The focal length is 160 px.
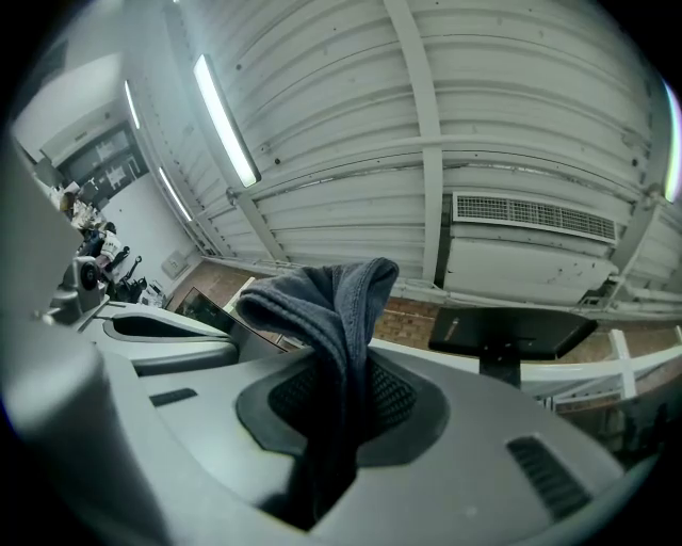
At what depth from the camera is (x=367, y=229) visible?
1.45m

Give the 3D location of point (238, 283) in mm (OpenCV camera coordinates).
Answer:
(-1721, 219, 2316)

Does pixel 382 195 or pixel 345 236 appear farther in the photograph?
pixel 345 236

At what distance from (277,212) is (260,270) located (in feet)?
3.09

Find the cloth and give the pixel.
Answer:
(330, 309)

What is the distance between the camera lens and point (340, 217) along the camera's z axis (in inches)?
58.10

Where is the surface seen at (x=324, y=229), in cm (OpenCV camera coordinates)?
(-21.9, -42.0, 167.0)

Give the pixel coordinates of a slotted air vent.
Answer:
(534,218)

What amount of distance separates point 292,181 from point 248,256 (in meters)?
2.24

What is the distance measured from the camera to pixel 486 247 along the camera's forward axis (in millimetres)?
756

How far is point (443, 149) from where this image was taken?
75.3 centimetres

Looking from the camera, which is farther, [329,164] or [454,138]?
[329,164]

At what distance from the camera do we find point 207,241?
10.747ft

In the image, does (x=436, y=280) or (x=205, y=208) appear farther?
(x=205, y=208)

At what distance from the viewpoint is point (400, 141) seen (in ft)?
2.16

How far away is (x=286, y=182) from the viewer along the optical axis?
4.674 ft

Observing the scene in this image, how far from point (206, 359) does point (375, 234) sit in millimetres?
1468

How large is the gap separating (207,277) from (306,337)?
412.9 centimetres

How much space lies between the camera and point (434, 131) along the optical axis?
57.9cm
